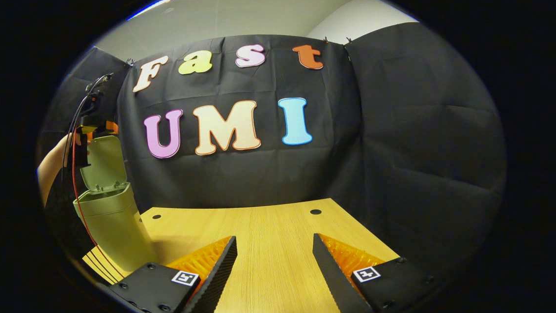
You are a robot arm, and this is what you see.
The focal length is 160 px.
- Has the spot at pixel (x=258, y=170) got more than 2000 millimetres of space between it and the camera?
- No
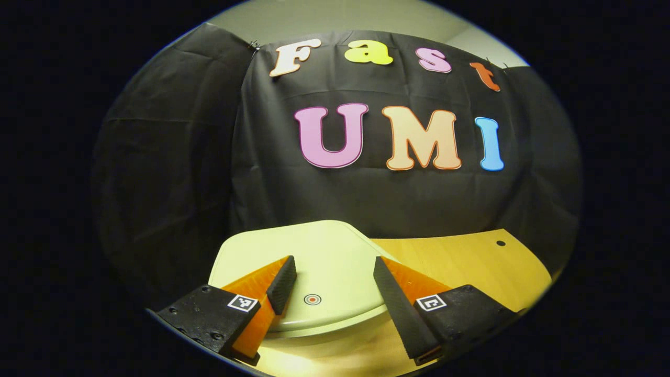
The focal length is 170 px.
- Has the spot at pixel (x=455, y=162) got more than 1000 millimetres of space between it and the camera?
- No
